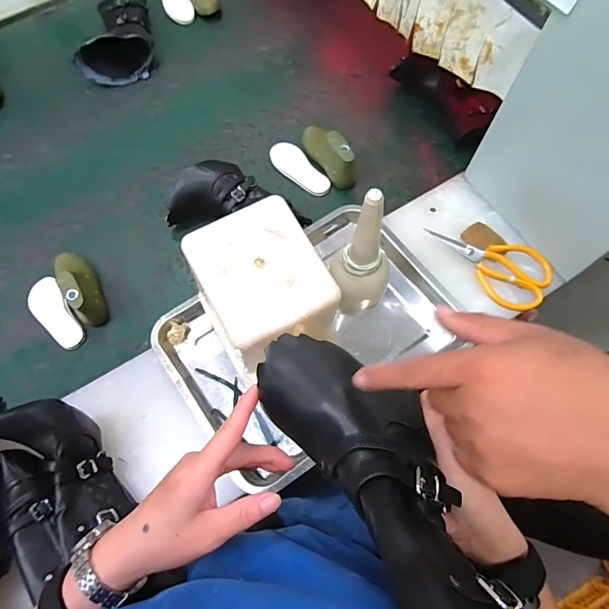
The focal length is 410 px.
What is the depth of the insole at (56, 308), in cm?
65.1
